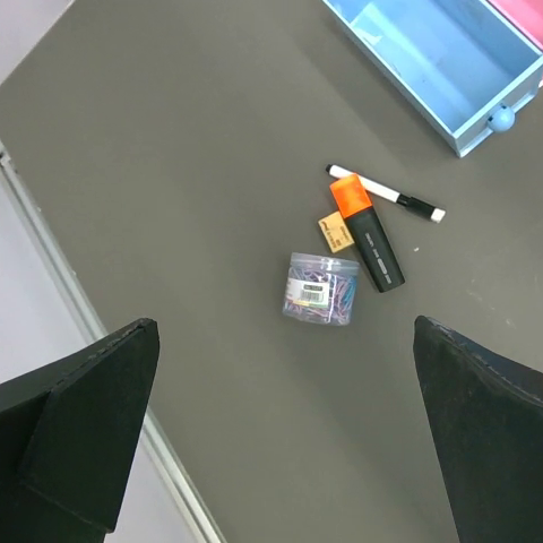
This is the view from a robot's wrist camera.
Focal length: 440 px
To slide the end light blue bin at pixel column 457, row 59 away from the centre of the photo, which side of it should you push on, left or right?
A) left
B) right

A

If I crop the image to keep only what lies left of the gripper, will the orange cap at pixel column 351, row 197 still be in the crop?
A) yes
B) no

B

